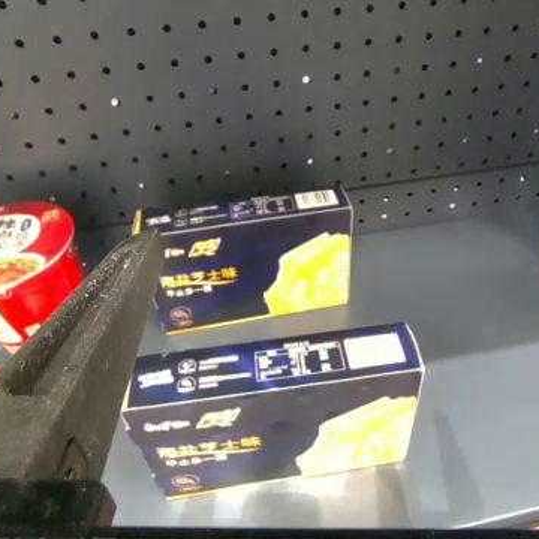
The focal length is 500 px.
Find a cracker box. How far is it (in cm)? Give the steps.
Position in the image: (265, 410)
Edge pixels: (129, 431), (418, 391)
Apparent size = sqrt((418 - 129)^2 + (431 - 391)^2) = 292 px
Physical size ≈ 15.5 cm
Depth = focal length * physical size / apparent size = 500 * 15.5 / 292 = 26.5 cm
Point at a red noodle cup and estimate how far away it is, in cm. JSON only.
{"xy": [3, 262], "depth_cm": 32.4}
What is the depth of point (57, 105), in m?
0.360
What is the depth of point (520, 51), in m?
0.413
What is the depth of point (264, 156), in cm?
42.7
